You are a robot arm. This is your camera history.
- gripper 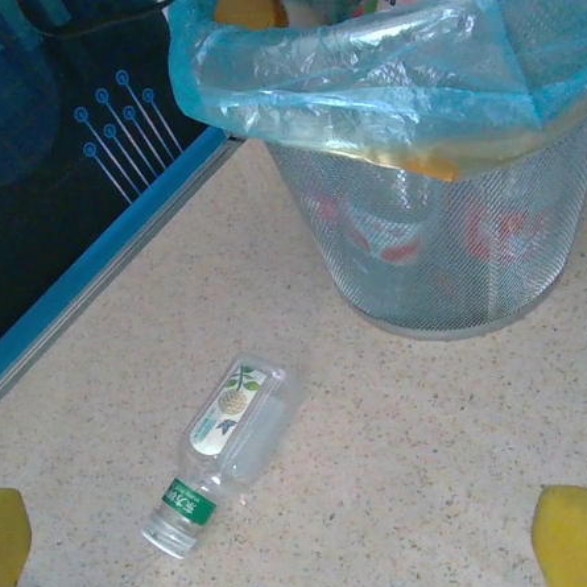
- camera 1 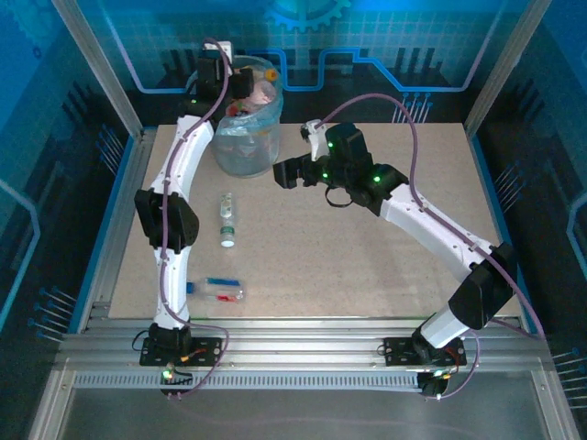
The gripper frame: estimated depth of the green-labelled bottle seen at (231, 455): 38.7 centimeters
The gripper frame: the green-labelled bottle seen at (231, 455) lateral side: left
